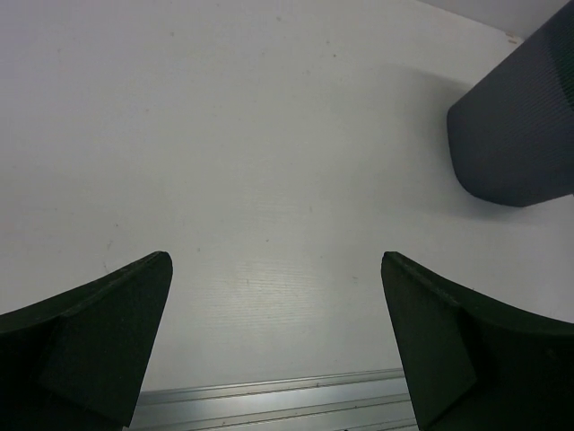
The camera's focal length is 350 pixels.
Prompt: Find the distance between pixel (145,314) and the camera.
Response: 12.4 centimetres

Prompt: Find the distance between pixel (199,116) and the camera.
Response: 45.2 centimetres

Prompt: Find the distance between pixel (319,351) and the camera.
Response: 41.5 centimetres

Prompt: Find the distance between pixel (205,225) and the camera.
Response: 41.3 centimetres

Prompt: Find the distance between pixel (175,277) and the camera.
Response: 38.4 centimetres

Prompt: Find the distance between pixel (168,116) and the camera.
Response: 43.7 centimetres

